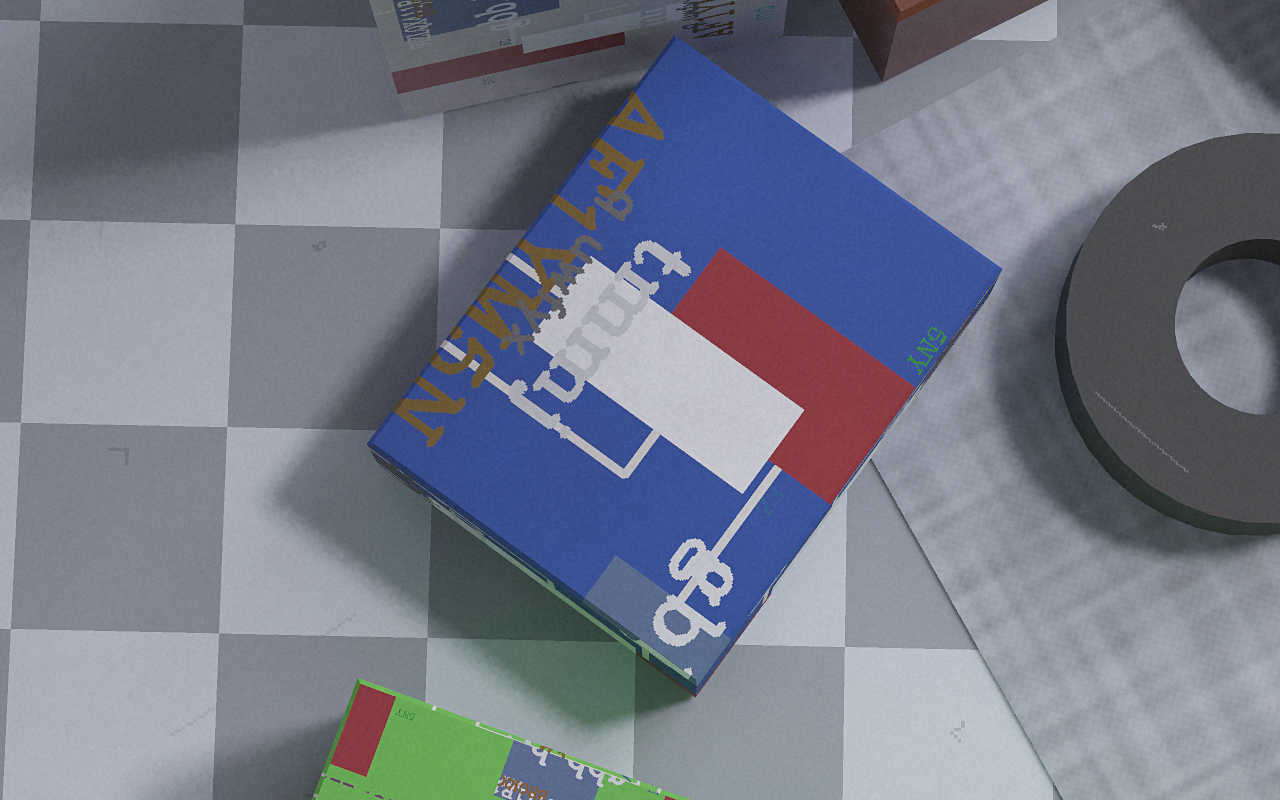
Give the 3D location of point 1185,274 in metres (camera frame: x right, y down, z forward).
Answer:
(0.098, -0.022, 0.654)

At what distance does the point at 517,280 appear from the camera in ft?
2.114

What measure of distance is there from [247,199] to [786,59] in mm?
104

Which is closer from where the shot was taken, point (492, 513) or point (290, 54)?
point (492, 513)

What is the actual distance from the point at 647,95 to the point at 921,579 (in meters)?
0.102

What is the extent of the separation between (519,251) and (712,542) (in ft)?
0.203

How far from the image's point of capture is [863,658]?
0.664 m

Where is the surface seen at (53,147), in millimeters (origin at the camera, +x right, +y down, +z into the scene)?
(-109, -47, 679)

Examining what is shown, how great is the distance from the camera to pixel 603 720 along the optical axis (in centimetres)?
66.3

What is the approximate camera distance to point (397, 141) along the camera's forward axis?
0.679 metres

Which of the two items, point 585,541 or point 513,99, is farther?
point 513,99

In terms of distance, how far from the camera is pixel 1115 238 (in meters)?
0.655

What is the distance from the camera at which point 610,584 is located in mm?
636

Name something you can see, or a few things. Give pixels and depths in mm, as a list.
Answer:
- box (684, 364): 642 mm

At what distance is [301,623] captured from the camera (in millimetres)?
666

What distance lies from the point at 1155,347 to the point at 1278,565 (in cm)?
4.8

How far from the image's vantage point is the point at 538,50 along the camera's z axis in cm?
65.0
